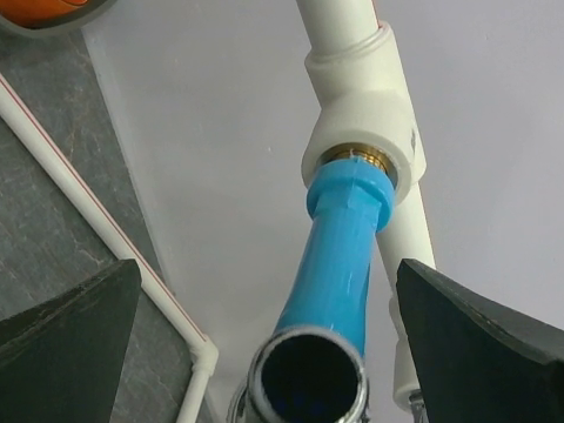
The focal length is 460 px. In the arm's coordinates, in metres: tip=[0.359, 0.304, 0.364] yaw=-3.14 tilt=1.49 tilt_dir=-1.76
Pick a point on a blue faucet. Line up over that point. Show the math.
Blue faucet: at (340, 254)
Spot straight below the gripper: left of the picture
Error right in the picture ~ -0.019 m (measured in the arm's xy plane; from this camera angle, the point appears right of the landing spot)
Error up in the picture ~ -0.006 m
Picture right, in the arm's axes = (cos(yaw), sin(yaw)) = (cos(-3.14), sin(-3.14)) = (-1.000, -0.002)
Picture up, in the arm's axes = (-sin(yaw), cos(yaw)) = (0.002, -1.000)
Move = error right * picture right + error up * picture up = -0.019 * (-1.000, -0.002) + (-0.006) * (0.002, -1.000) = (0.019, 0.006) m
Target = tip + move = (0.359, 0.304) + (0.019, 0.006) = (0.378, 0.310) m
Distance to move = sqrt(0.019**2 + 0.006**2) = 0.01992 m
Lined up already (within 0.02 m)? 0.01992 < 0.02, so yes
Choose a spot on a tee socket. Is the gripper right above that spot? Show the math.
Tee socket: at (362, 125)
Spot straight below the gripper: left of the picture
Error right in the picture ~ -0.005 m (measured in the arm's xy plane; from this camera angle, the point appears right of the landing spot)
Error up in the picture ~ 0.045 m
Picture right, in the arm's axes = (cos(yaw), sin(yaw)) = (cos(-3.14), sin(-3.14)) = (-1.000, -0.002)
Picture up, in the arm's axes = (-sin(yaw), cos(yaw)) = (0.002, -1.000)
Move = error right * picture right + error up * picture up = -0.005 * (-1.000, -0.002) + 0.045 * (0.002, -1.000) = (0.005, -0.045) m
Target = tip + move = (0.359, 0.304) + (0.005, -0.045) = (0.364, 0.259) m
Distance to move = sqrt(0.005**2 + (-0.045)**2) = 0.045 m
Lined up (within 0.02 m)? 0.045 >= 0.02, so no
